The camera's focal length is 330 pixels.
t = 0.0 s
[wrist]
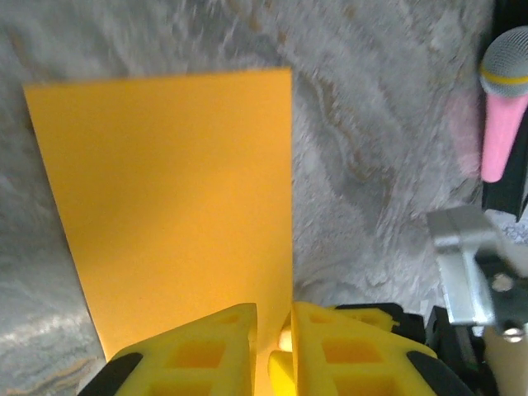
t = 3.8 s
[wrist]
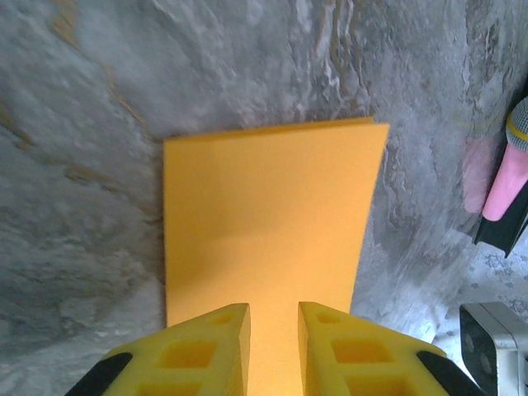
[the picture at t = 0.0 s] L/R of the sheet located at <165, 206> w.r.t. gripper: Left
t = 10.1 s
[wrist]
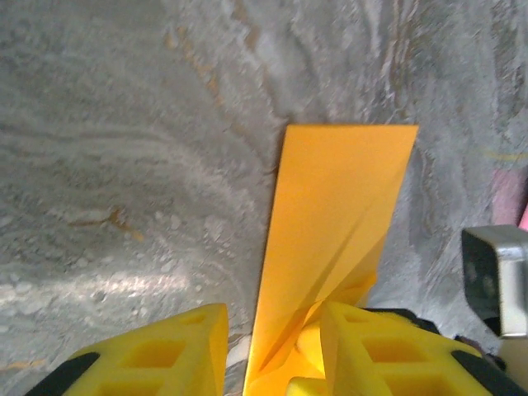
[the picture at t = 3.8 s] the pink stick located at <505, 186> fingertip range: 37 cm
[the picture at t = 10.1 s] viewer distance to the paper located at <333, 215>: 16 cm
